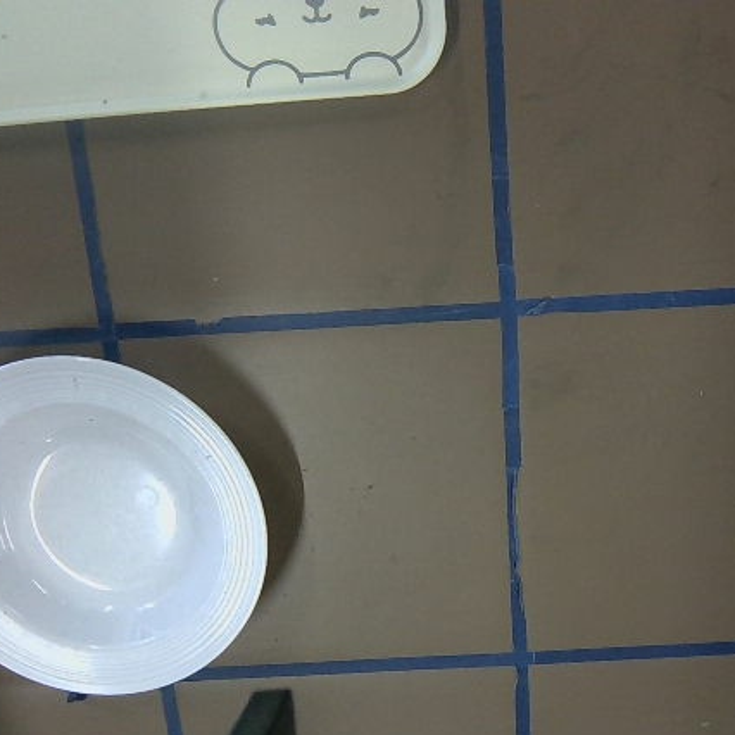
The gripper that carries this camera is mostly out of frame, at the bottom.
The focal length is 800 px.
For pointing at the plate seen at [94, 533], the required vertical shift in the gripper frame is down.
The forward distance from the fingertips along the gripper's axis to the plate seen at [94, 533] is 13.8 inches.
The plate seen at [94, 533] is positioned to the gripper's left.
